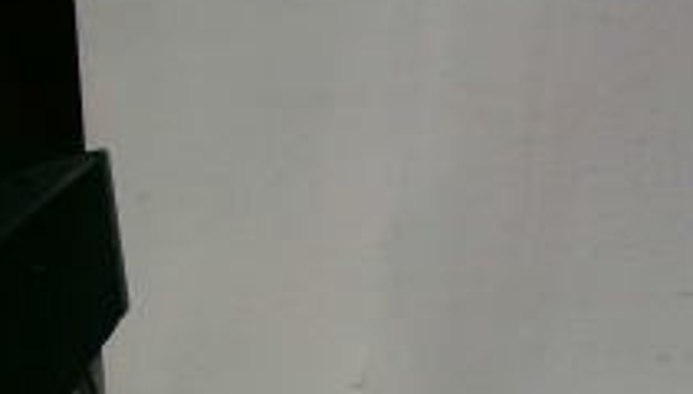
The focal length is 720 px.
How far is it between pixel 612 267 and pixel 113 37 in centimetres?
19.7

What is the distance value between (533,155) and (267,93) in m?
0.097

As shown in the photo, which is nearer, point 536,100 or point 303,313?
point 536,100

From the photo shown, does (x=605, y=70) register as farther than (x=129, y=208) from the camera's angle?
No

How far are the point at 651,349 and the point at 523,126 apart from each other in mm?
100

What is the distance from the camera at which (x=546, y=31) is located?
0.237 metres

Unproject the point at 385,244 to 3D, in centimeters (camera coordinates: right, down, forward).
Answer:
(1.5, 1.7, 26.4)

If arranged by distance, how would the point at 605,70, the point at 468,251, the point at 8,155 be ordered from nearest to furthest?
the point at 605,70 → the point at 468,251 → the point at 8,155

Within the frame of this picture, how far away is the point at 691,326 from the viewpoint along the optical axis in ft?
0.867

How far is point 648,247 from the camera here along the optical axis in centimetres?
25.7

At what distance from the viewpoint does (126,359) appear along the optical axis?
11.22 inches

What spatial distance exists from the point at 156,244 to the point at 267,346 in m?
0.057

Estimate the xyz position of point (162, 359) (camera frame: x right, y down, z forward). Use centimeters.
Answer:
(-6.9, 6.1, 28.4)

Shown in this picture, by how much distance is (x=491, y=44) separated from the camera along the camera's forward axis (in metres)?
0.240

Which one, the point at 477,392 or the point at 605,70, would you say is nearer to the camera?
the point at 605,70

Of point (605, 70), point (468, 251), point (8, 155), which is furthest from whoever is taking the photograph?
point (8, 155)

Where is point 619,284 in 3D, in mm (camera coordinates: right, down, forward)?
(101, 32, 262)

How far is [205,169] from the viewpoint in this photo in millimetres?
261

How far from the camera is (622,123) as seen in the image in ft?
0.802

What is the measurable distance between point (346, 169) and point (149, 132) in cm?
7.1

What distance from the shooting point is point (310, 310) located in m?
0.274

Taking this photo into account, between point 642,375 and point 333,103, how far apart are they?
15.7 cm

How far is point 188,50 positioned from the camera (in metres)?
0.249
